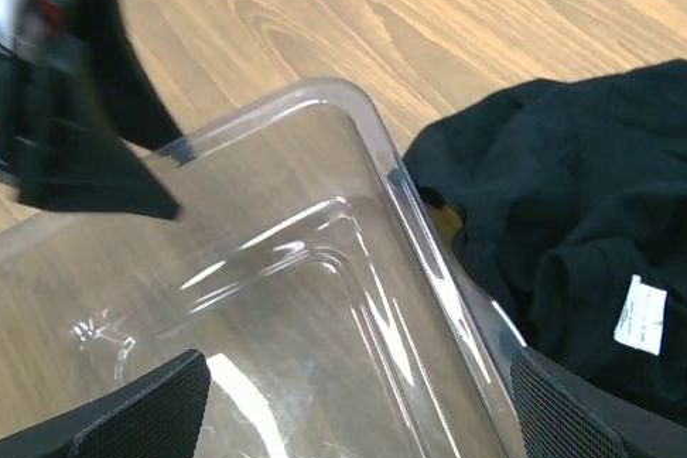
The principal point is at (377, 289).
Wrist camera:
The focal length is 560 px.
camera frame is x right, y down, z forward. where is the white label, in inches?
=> (4.1, 0.4, 8.8)
